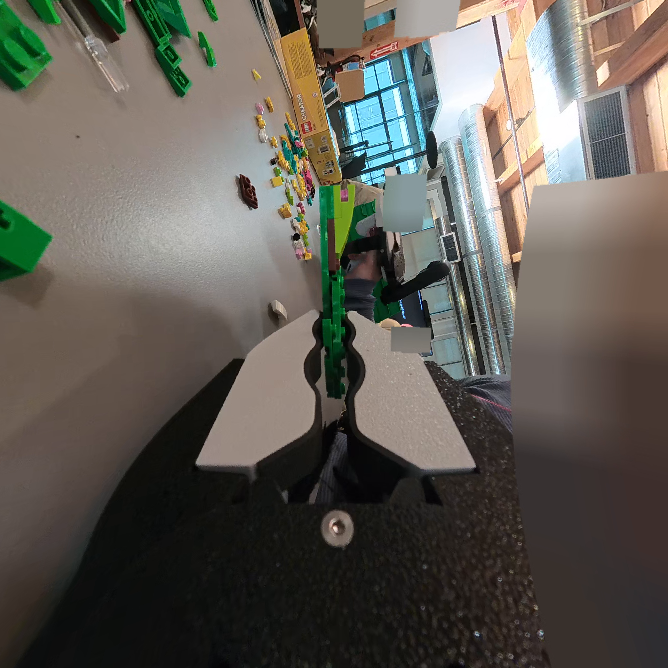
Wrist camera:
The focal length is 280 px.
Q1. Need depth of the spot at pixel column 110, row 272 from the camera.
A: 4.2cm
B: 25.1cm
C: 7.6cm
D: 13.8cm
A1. C

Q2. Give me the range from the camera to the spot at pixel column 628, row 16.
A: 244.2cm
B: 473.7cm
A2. A

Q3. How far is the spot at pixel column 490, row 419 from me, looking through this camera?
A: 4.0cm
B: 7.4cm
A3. B

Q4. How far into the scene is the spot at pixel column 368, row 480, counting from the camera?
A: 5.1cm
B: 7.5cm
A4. B

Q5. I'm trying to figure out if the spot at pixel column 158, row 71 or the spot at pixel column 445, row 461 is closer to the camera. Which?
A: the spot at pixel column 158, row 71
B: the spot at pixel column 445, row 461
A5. B

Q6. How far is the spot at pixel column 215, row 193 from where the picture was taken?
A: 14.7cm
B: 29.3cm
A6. A

